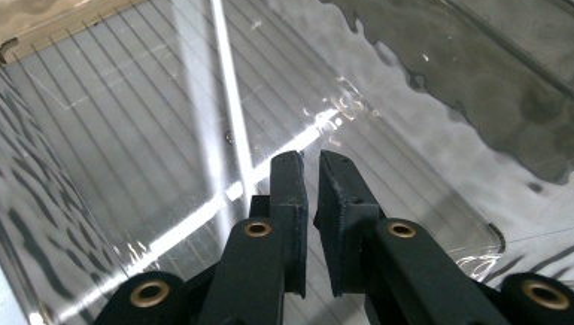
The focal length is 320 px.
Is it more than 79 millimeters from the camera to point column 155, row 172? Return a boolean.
true
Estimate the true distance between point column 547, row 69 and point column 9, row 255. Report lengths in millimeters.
~197 millimeters
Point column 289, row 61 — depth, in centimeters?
Its depth is about 19.1 centimeters.
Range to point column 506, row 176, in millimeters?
Somewhere near 175 millimeters.
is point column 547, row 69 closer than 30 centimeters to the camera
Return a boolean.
true
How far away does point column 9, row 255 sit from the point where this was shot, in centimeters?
I'd say 7.5 centimeters.
